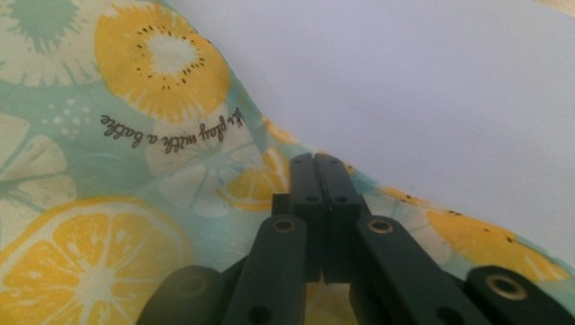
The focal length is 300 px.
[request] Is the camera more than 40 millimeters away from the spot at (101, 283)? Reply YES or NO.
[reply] YES
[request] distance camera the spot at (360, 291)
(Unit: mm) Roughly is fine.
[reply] around 71 millimeters
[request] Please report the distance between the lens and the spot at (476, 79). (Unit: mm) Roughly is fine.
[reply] around 148 millimeters
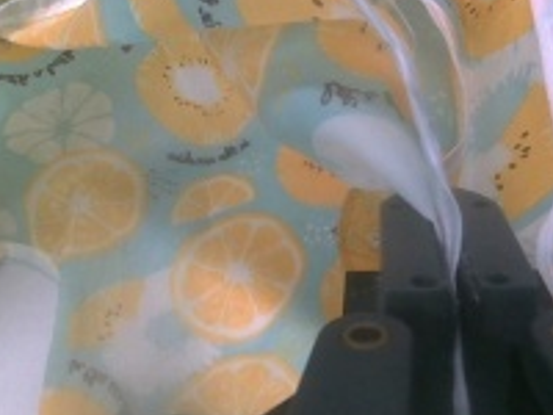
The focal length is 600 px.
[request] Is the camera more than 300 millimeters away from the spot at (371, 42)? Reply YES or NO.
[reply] NO
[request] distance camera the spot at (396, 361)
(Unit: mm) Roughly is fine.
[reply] around 67 millimeters
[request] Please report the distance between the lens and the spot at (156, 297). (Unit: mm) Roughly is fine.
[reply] around 215 millimeters
